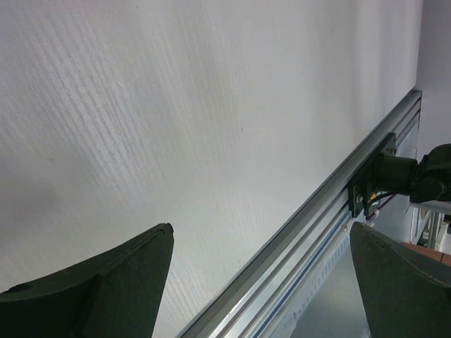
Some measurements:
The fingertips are 8.8 cm off the table.
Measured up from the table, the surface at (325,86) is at 0.0 cm.
